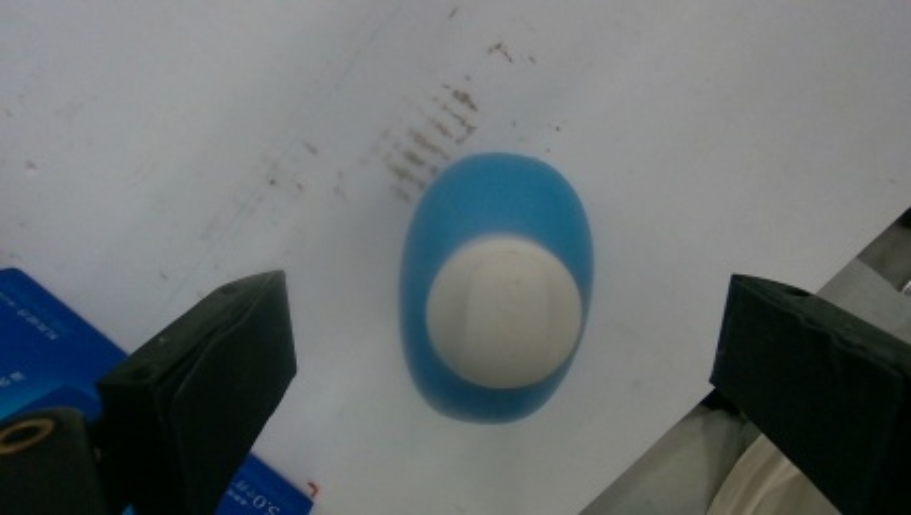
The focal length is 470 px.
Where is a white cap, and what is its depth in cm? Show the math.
Position in the image: (503, 303)
Edges: (428, 312), (581, 312)
Apparent size = 581 - 428 = 153 px
Physical size ≈ 3.2 cm
Distance from the camera = focal length * physical size / apparent size = 470 * 3.2 / 153 = 9.8 cm
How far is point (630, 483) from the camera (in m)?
0.431
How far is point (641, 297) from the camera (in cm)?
28.8
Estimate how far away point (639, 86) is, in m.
0.266
